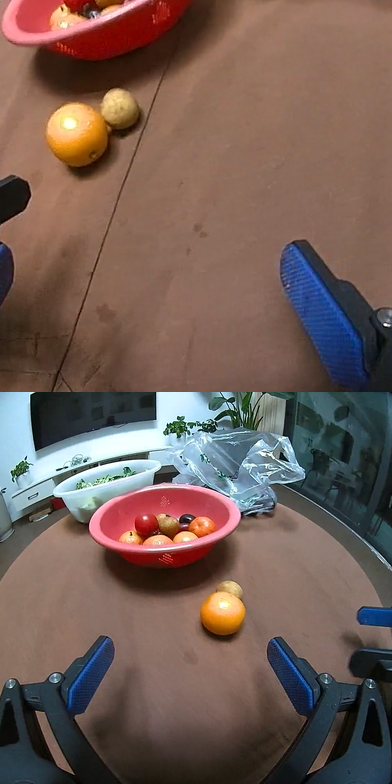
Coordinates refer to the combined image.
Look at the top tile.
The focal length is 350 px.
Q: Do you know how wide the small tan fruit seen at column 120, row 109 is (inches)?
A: It measures about 0.9 inches.
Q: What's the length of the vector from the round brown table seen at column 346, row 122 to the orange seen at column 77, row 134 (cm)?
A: roughly 15.3 centimeters
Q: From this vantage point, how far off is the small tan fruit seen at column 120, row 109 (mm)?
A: Roughly 214 millimeters from the viewpoint.
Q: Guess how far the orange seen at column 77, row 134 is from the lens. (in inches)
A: Roughly 7.9 inches.
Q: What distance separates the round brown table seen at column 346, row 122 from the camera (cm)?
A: Looks like 17.3 centimeters.
